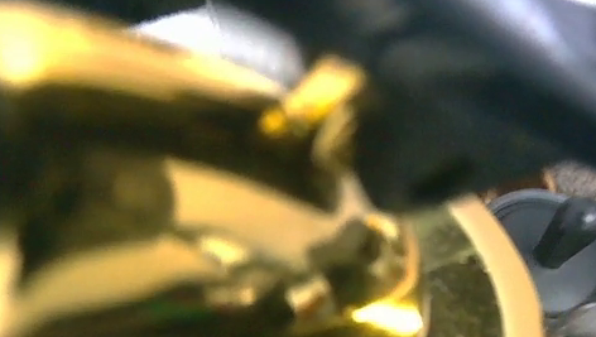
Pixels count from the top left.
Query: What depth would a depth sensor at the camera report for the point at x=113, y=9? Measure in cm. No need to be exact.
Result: 24 centimeters
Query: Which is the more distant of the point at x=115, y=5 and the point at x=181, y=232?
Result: The point at x=115, y=5
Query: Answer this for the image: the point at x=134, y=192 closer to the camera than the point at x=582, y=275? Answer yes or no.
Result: Yes
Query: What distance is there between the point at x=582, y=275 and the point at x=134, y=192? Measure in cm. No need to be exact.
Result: 19 centimeters
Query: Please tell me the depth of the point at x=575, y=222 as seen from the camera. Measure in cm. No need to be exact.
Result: 17 centimeters
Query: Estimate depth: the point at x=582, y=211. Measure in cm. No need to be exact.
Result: 17 centimeters
